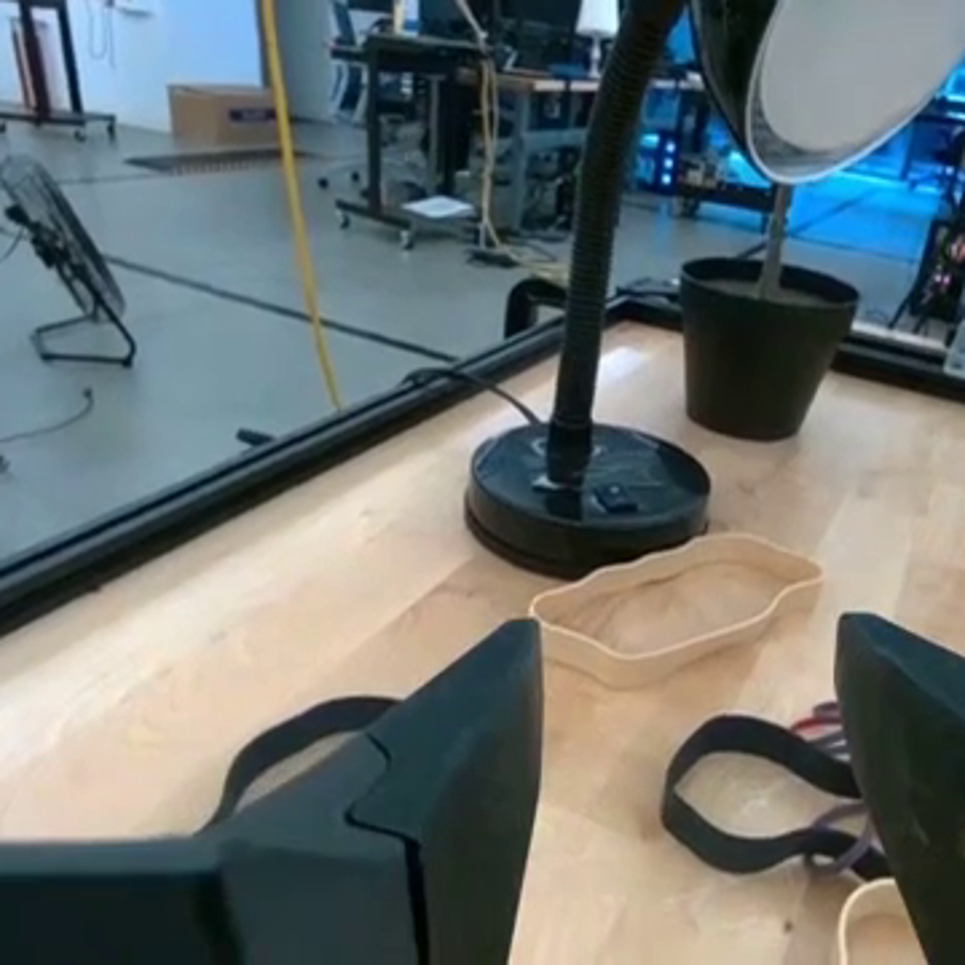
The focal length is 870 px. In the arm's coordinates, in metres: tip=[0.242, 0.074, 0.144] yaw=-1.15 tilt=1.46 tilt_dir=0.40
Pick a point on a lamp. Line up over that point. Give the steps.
Lamp: pixel (826, 68)
Going straight down, the gripper lands: below the image
Offset right in the image ≈ 0.052 m
Offset up in the image ≈ 0.220 m
Image right, in the arm's axes = (cos(yaw), sin(yaw)) = (cos(-1.15), sin(-1.15)) = (0.408, -0.913)
Image up, in the arm's axes = (-sin(yaw), cos(yaw)) = (0.913, 0.408)
Move = offset right · image right + offset up · image up = 0.052 · (0.408, -0.913) + 0.220 · (0.913, 0.408) = (0.222, 0.042) m
Target = tip + move = (0.242, 0.074) + (0.222, 0.042) = (0.464, 0.116) m
Length of the move = √(0.222² + 0.042²) = 0.226 m
Already lined up (within 0.02 m)? 0.226 ≥ 0.02, so no
